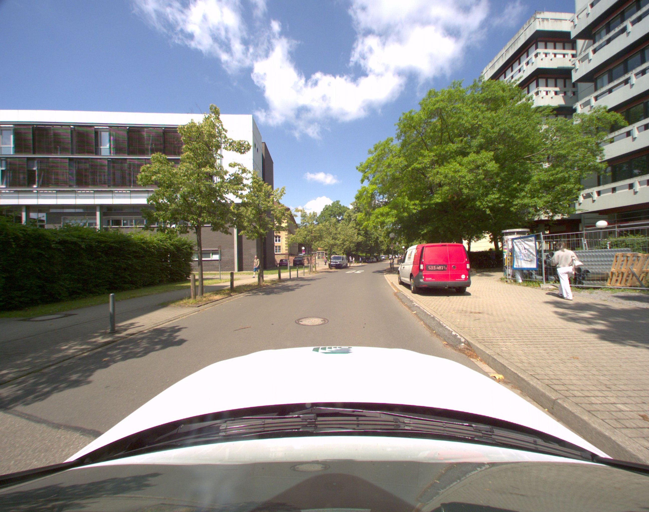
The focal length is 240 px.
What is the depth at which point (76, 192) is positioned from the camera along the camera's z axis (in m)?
25.5

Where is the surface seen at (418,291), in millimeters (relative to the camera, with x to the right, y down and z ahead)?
(3214, 1335, 8781)

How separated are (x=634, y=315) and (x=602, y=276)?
4.97 m

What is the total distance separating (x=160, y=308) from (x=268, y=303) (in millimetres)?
3261

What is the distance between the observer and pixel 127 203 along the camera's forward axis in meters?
25.8

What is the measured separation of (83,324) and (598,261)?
14.9m

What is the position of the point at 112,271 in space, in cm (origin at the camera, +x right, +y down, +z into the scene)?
(-1002, 78, 1122)

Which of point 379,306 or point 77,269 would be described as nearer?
point 379,306

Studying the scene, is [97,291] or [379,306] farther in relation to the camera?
[97,291]

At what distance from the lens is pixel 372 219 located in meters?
18.7

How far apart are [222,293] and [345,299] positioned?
5.31 m

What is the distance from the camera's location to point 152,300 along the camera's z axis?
29.6 ft

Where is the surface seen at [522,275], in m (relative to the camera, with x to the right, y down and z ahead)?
(8.44, 0.90, 10.58)

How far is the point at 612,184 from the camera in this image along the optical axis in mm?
22100

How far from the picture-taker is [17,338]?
477cm

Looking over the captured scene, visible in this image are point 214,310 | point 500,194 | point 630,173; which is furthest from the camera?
point 630,173

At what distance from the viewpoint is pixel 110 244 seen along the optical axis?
34.6 feet

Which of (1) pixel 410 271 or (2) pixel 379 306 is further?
(1) pixel 410 271

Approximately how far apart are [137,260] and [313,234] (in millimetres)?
16583

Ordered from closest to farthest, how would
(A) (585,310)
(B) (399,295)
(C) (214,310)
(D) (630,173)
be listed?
1. (A) (585,310)
2. (C) (214,310)
3. (B) (399,295)
4. (D) (630,173)

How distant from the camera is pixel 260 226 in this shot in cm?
1446

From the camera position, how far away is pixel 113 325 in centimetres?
571

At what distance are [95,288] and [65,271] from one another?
174 cm
